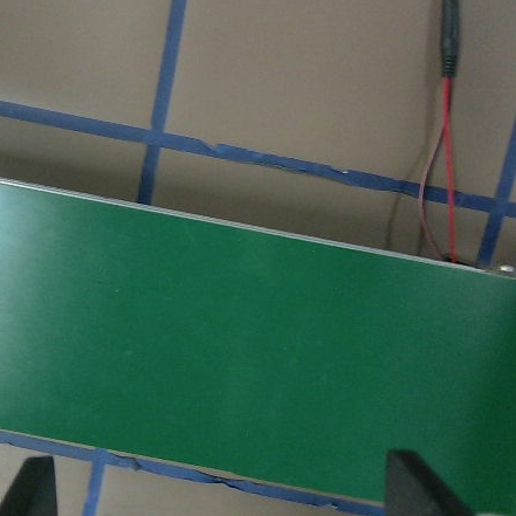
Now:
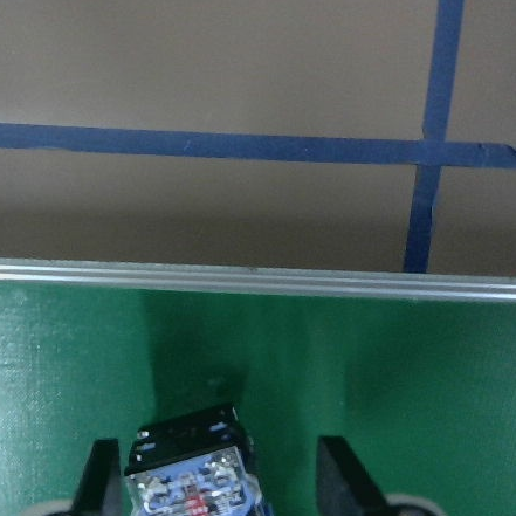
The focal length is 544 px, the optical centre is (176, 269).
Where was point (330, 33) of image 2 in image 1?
[101, 57]
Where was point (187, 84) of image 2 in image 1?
[14, 74]
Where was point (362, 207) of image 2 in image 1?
[112, 165]
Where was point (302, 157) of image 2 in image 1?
[78, 128]
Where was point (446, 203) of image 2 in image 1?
[162, 170]
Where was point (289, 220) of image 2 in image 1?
[68, 166]
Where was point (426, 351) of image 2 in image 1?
[84, 230]
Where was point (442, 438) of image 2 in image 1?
[91, 280]
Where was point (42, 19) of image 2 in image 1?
out of view
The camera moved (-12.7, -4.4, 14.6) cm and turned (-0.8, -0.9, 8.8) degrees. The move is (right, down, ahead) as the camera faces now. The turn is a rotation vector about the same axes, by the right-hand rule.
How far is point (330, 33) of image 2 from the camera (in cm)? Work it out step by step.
Same point in image 1: (101, 57)
Lens distortion: small
Corrected for the turn = (101, 57) rotated by (0.8, 0.9, -8.8) degrees = (77, 62)
Disparity in x = 77 - 330 = -253 px
Pixels from centre = 77 - 176 = -99 px
Depth = (focal length × move right - pixels from centre × move ahead) / disparity = (544 × (-12.7) - (-99) × 14.6) / (-253) = (-6908.8 - (-1445.4)) / (-253) = -5463.4 / (-253) = 21.6 cm
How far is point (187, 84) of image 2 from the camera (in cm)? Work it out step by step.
Same point in image 1: (14, 74)
Lens distortion: small
Corrected for the turn = (14, 74) rotated by (0.8, 0.9, -8.8) degrees = (-6, 93)
Disparity in x = -6 - 187 = -193 px
Pixels from centre = -6 - 176 = -182 px
Depth = (focal length × move right - pixels from centre × move ahead) / disparity = (544 × (-12.7) - (-182) × 14.6) / (-193) = (-6908.8 - (-2657.2)) / (-193) = -4251.6 / (-193) = 22.0 cm
